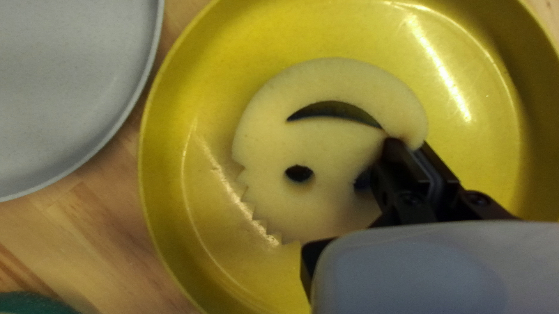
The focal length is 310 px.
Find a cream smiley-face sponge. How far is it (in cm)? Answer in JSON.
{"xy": [305, 156], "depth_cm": 15.2}
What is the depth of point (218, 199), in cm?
19.5
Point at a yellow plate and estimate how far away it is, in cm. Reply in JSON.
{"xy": [468, 50], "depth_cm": 18.1}
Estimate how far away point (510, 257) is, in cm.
6.9
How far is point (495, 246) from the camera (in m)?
0.072
